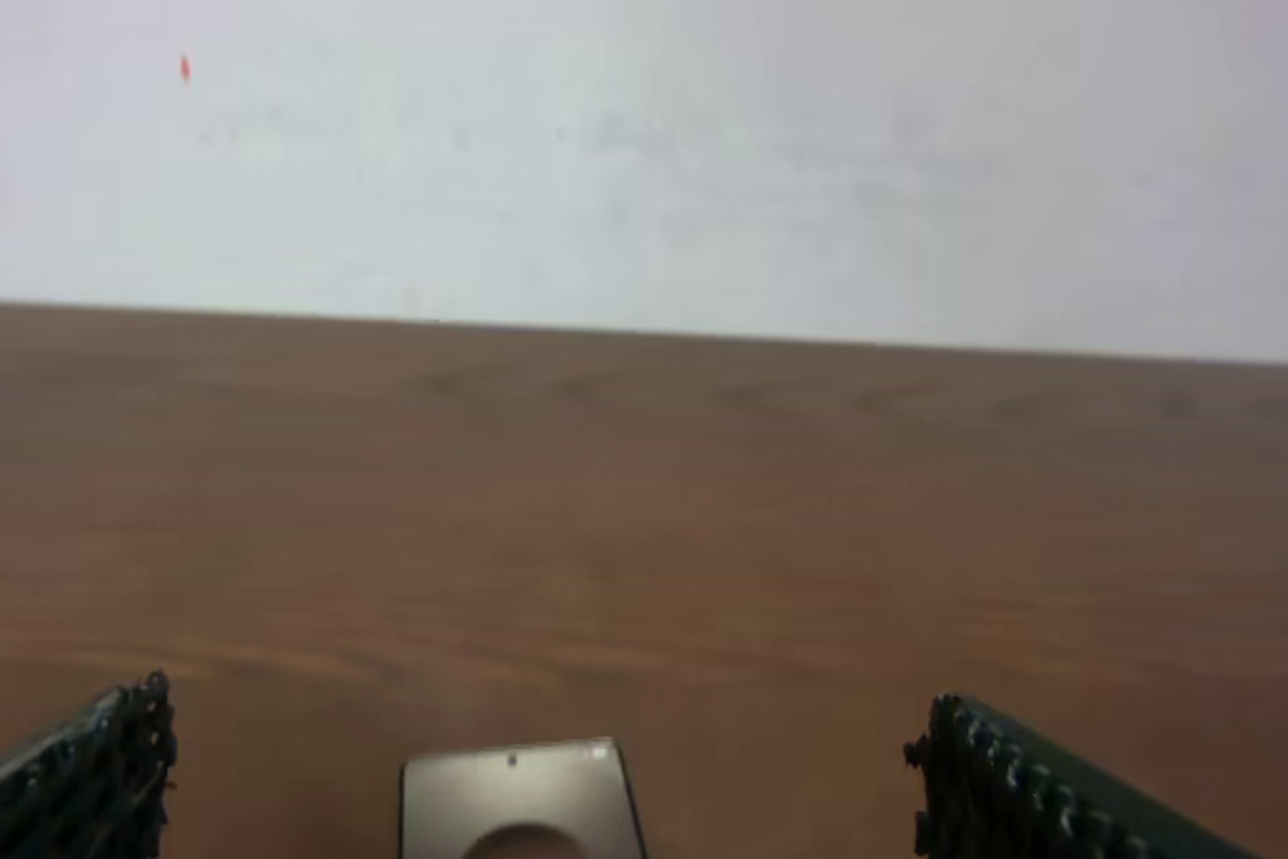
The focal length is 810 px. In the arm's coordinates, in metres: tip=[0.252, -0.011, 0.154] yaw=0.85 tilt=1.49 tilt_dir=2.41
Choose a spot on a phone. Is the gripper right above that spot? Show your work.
Phone: pixel (520, 820)
Spot straight below the gripper: below the image
Gap right in the image ≈ -0.001 m
Gap up in the image ≈ 0.099 m
Image right, in the arm's axes = (cos(yaw), sin(yaw)) = (cos(0.85), sin(0.85)) = (0.660, 0.751)
Image up, in the arm's axes = (-sin(yaw), cos(yaw)) = (-0.751, 0.660)
Move = gap right × image right + gap up × image up = -0.001 × (0.660, 0.751) + 0.099 × (-0.751, 0.660) = (-0.075, 0.065) m
Target = tip + move = (0.252, -0.011) + (-0.075, 0.065) = (0.177, 0.054) m
Distance to move = √((-0.075)² + 0.065²) = 0.099 m
Lined up (within 0.02 m)? 0.099 ≥ 0.02, so no
